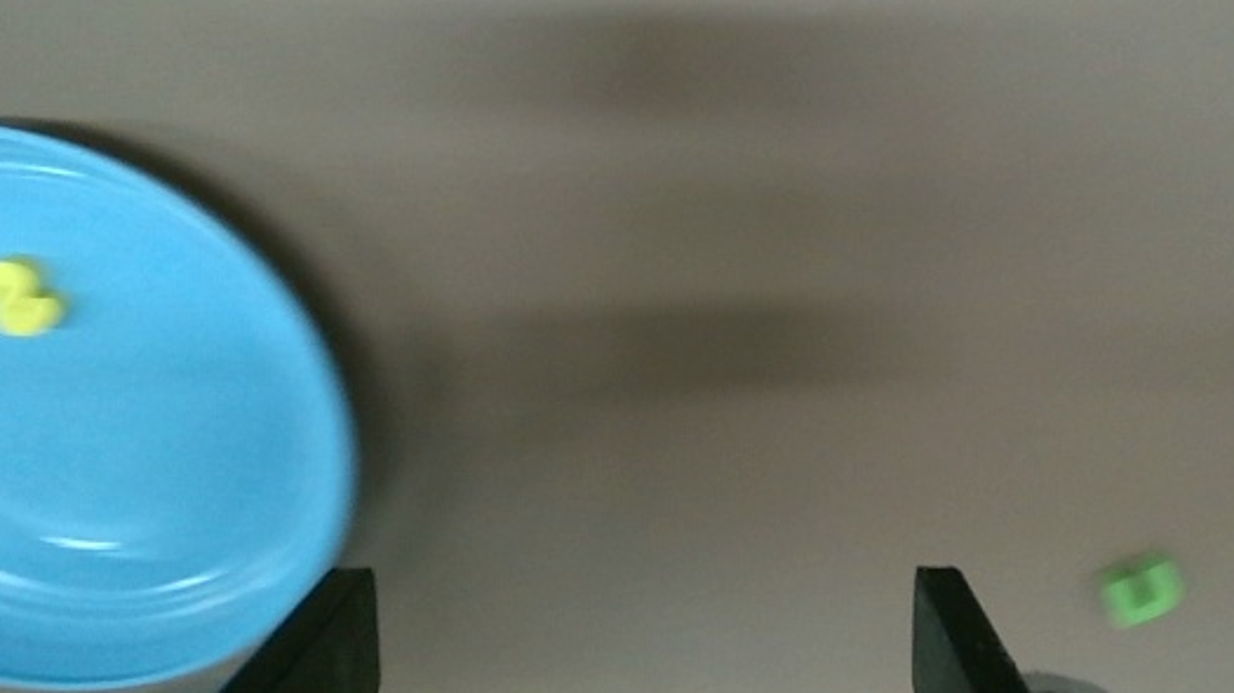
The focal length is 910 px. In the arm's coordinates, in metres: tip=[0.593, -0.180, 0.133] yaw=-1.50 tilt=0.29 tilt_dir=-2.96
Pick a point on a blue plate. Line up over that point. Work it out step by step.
Blue plate: pixel (151, 431)
Spot straight below the gripper: (657, 277)
Offset right in the picture ≈ -0.169 m
Offset up in the picture ≈ -0.046 m
Picture right, in the arm's axes = (cos(yaw), sin(yaw)) = (cos(-1.50), sin(-1.50)) = (0.071, -0.997)
Picture up, in the arm's axes = (-sin(yaw), cos(yaw)) = (0.997, 0.071)
Move = offset right × picture right + offset up × picture up = -0.169 × (0.071, -0.997) + (-0.046) × (0.997, 0.071) = (-0.058, 0.165) m
Goal = tip + move = (0.593, -0.180) + (-0.058, 0.165) = (0.535, -0.015) m
Length of the move = √((-0.058)² + 0.165²) = 0.175 m
Lined up already (within 0.02 m)? 0.175 ≥ 0.02, so no
